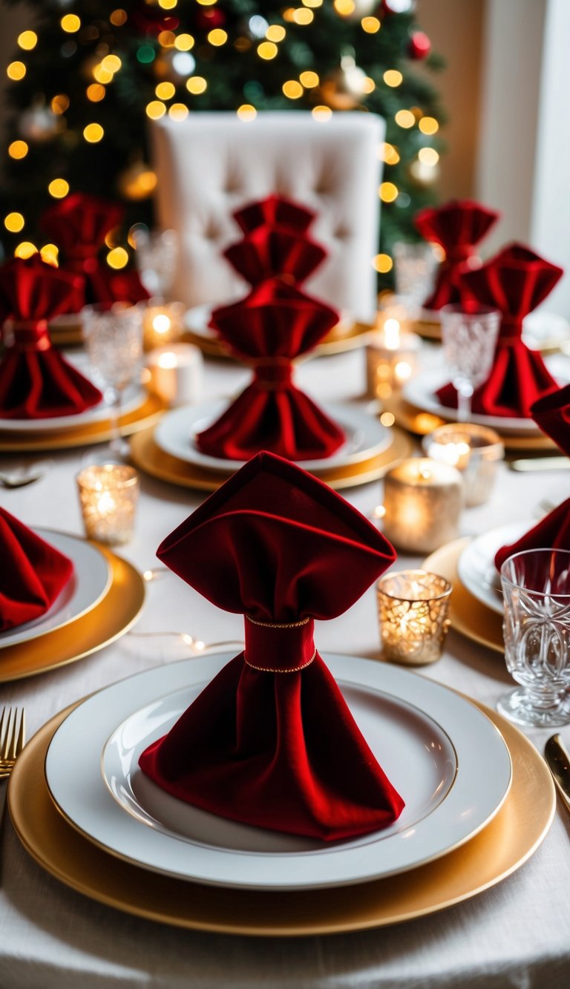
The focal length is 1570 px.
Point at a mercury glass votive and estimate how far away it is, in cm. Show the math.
Position in the image: (413, 616)
Edges: (411, 665), (415, 570)
Size in pixels = sqrt((415 - 411)**2 + (665 - 570)**2) = 95 px
True size ~ 6.9 cm
Depth = focal length * true size / size in pixels = 1570 * 6.9 / 95 = 114.0 cm
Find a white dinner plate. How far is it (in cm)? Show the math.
Position in the image: (260, 858)
Edges: (50, 783), (509, 775)
Size in pixels = sqrt((509 - 50)**2 + (783 - 775)**2) = 459 px
True size ~ 27.9 cm
Depth = focal length * true size / size in pixels = 1570 * 27.9 / 459 = 95.4 cm
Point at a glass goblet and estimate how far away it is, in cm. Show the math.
Position in the image: (115, 358)
Edges: (113, 305), (121, 459)
Size in pixels = sqrt((121 - 113)**2 + (459 - 305)**2) = 154 px
True size ~ 15.5 cm
Depth = focal length * true size / size in pixels = 1570 * 15.5 / 154 = 158.0 cm
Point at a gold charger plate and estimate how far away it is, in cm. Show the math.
Position in the image: (285, 906)
Edges: (40, 863), (534, 851)
Size in pixels = sqrt((534 - 40)**2 + (863 - 851)**2) = 494 px
True size ~ 28.3 cm
Depth = focal length * true size / size in pixels = 1570 * 28.3 / 494 = 89.9 cm
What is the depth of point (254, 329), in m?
1.51
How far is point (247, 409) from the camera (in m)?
1.55
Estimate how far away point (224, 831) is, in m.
0.93
